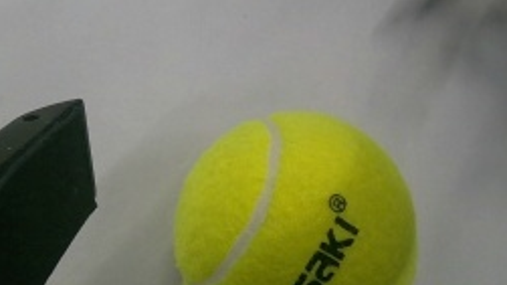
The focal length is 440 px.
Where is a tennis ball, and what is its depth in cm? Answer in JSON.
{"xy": [293, 219], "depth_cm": 9.5}
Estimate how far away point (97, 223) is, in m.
0.143
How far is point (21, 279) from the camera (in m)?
0.070
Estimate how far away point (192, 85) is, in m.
0.178
